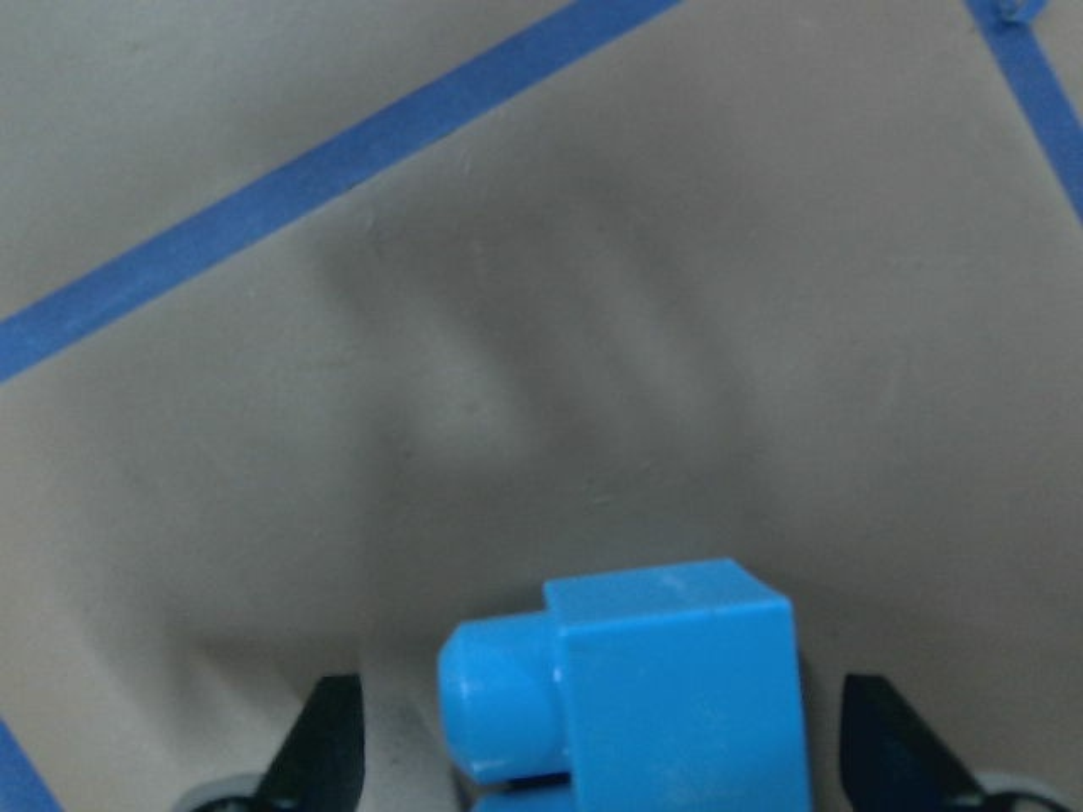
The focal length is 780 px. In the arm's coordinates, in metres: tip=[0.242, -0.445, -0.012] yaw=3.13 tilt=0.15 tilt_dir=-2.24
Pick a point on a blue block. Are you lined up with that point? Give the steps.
Blue block: at (652, 685)
Going straight down, the gripper lands at: (606, 690)
Offset right in the picture ≈ 0.002 m
Offset up in the picture ≈ 0.014 m
Picture right, in the arm's axes = (cos(yaw), sin(yaw)) = (cos(3.13), sin(3.13)) = (-1.000, 0.012)
Picture up, in the arm's axes = (-sin(yaw), cos(yaw)) = (-0.012, -1.000)
Move = offset right · picture right + offset up · picture up = 0.002 · (-1.000, 0.012) + 0.014 · (-0.012, -1.000) = (-0.002, -0.014) m
Target = tip + move = (0.242, -0.445) + (-0.002, -0.014) = (0.240, -0.459) m
Distance to move = √((-0.002)² + (-0.014)²) = 0.014 m
Lined up (within 0.02 m)? 0.014 < 0.02, so yes
